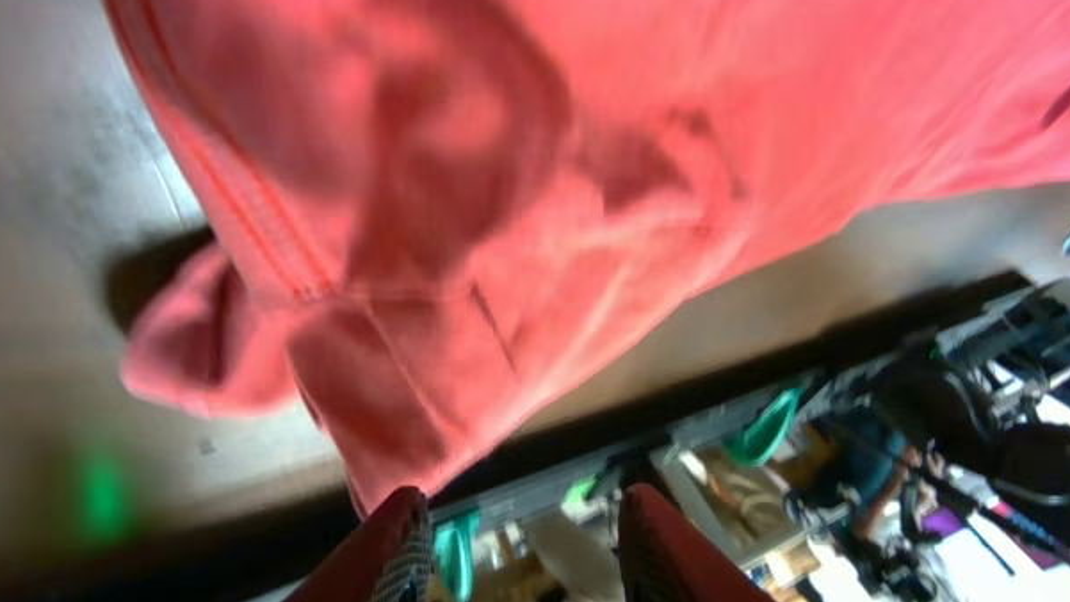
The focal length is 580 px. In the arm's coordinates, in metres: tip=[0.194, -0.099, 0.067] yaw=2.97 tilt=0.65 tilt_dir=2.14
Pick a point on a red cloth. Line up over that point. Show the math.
Red cloth: at (486, 221)
Going straight down, the gripper lands at: (388, 246)
Error right in the image ~ 0.024 m
Error up in the image ~ -0.001 m
Image right, in the arm's axes = (cos(yaw), sin(yaw)) = (cos(2.97), sin(2.97)) = (-0.985, 0.171)
Image up, in the arm's axes = (-sin(yaw), cos(yaw)) = (-0.171, -0.985)
Move = error right * image right + error up * image up = 0.024 * (-0.985, 0.171) + (-0.001) * (-0.171, -0.985) = (-0.023, 0.005) m
Target = tip + move = (0.194, -0.099) + (-0.023, 0.005) = (0.171, -0.094) m
Distance to move = sqrt((-0.023)**2 + 0.005**2) = 0.024 m
Lined up to begin with (within 0.02 m)? 0.024 >= 0.02, so no
